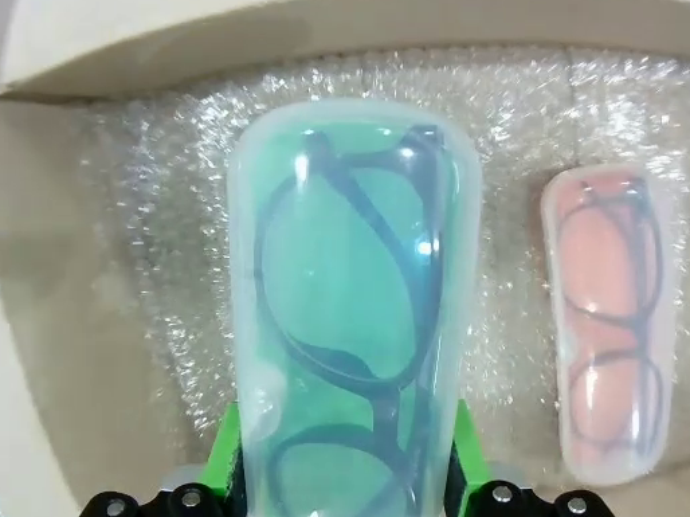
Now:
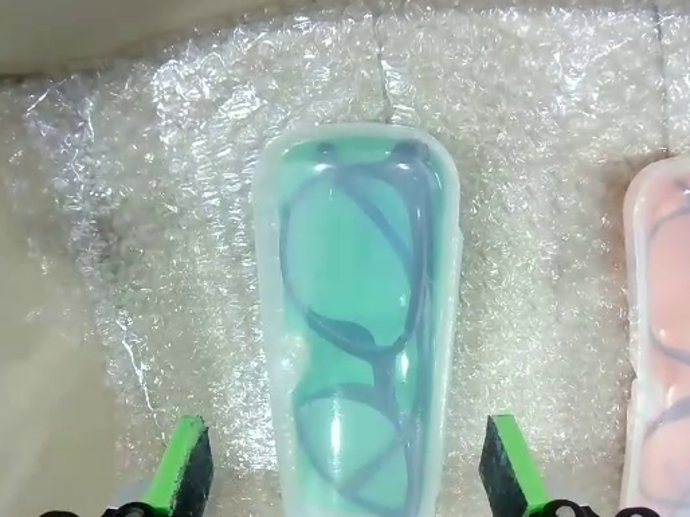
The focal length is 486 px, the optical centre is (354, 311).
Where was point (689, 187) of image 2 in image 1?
[589, 185]
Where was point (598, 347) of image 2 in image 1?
[528, 312]
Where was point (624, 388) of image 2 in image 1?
[552, 345]
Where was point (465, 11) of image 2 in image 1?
[427, 68]
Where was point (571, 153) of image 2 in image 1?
[502, 168]
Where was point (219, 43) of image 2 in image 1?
[250, 85]
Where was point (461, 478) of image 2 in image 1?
hidden
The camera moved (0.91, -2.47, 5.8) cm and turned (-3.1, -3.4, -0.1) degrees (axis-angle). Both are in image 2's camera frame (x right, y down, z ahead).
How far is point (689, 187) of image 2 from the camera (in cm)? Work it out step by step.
Same point in image 1: (589, 185)
Lens distortion: too large to triangulate
Depth ≈ 12.4 cm
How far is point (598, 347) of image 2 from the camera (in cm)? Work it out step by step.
Same point in image 1: (528, 312)
Lens distortion: too large to triangulate
Depth ≈ 16.6 cm
